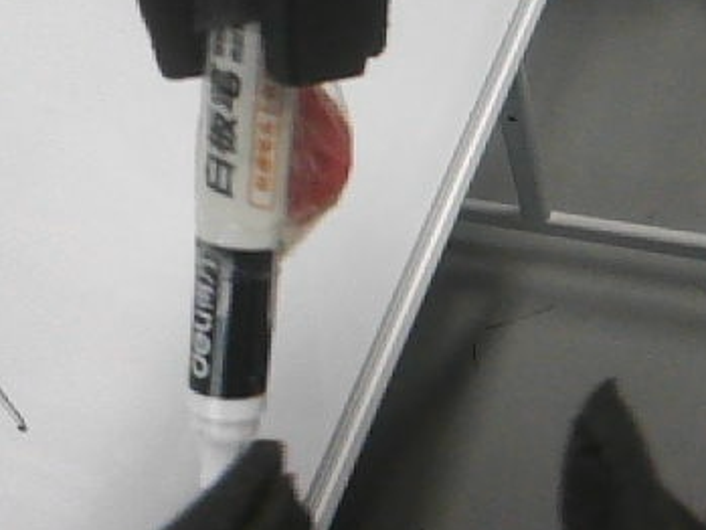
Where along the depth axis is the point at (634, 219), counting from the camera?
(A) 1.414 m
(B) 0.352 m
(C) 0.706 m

(A) 1.414 m

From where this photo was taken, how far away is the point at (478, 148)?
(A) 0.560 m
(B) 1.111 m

(A) 0.560 m

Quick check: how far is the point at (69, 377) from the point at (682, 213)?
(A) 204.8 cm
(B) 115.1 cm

(B) 115.1 cm

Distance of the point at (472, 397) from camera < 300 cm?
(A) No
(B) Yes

(B) Yes

